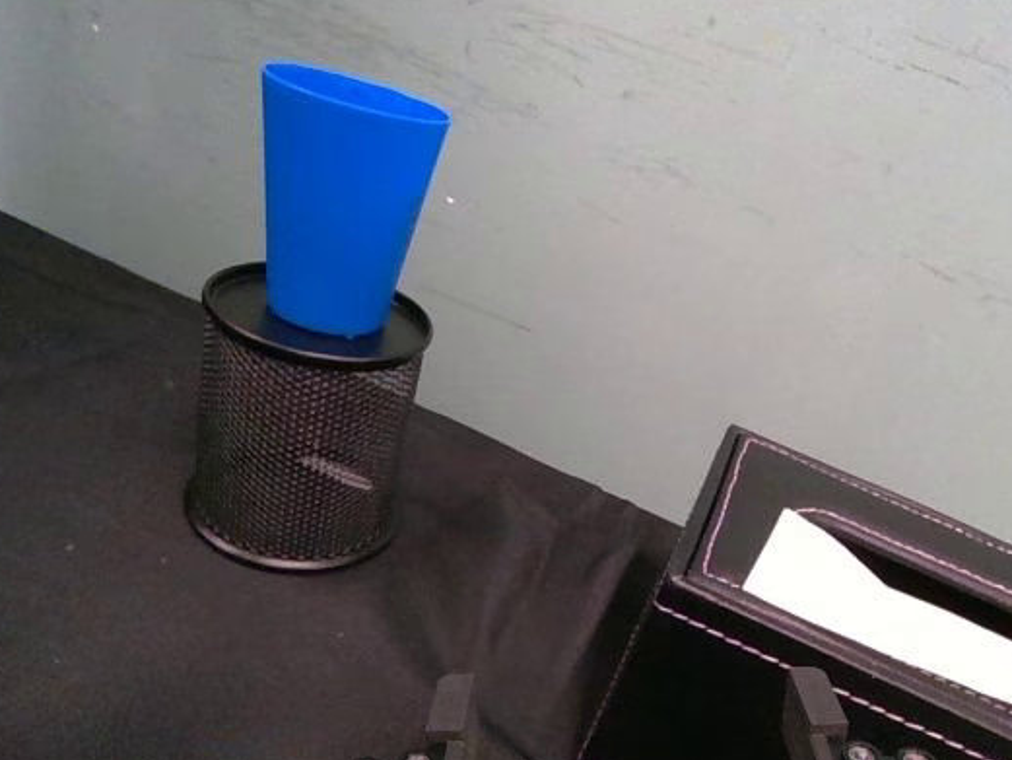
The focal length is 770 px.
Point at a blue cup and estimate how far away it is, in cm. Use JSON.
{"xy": [354, 144], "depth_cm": 23.9}
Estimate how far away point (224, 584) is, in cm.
28.9
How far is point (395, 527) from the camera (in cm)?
34.8
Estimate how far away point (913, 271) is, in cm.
61.7
